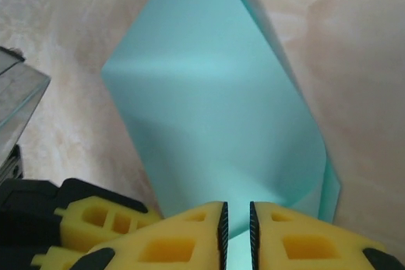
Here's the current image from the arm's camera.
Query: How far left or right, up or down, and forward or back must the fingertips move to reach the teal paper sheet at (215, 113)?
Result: left by 0.9 centimeters; up by 1.7 centimeters; forward by 3.5 centimeters
